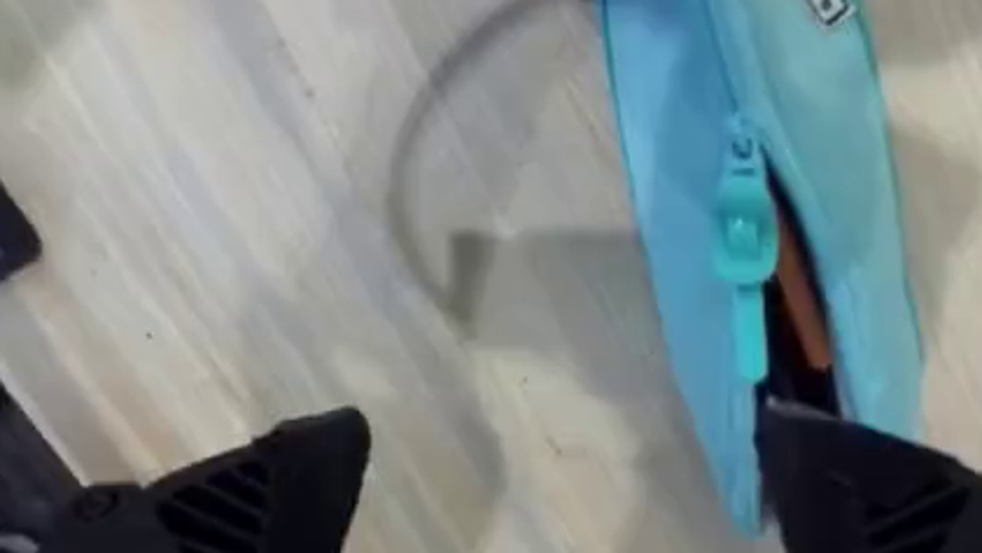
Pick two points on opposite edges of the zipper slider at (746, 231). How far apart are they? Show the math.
Physical size ≈ 7.3 cm
Endpoints: (746, 124), (746, 379)
Apparent size = 379 − 124 = 255 px
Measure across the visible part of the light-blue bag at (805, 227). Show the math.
Physical size ≈ 8.3 cm
Endpoints: (646, 253), (899, 212)
Apparent size = √((899 − 646)² + (253 − 212)²) = 256 px
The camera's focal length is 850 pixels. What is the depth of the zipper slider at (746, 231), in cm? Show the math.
Depth = focal length × physical size / apparent size = 850 × 7.3 / 255 = 24.3 cm
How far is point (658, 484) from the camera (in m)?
0.39
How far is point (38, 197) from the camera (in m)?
0.37
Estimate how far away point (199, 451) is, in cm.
41.7
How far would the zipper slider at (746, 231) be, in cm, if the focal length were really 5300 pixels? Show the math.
Depth = focal length × physical size / apparent size = 5300 × 7.3 / 255 = 151.7 cm
